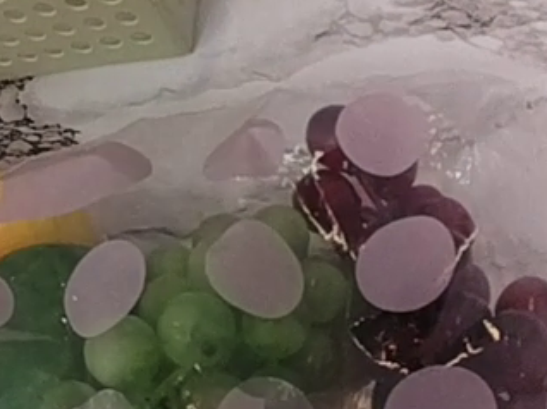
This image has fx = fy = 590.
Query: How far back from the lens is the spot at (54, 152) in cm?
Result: Estimated at 25.7 cm.
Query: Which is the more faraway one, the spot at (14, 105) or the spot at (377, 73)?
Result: The spot at (14, 105), I'd say.
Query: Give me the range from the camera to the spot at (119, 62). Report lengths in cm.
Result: 26.1 cm or so.
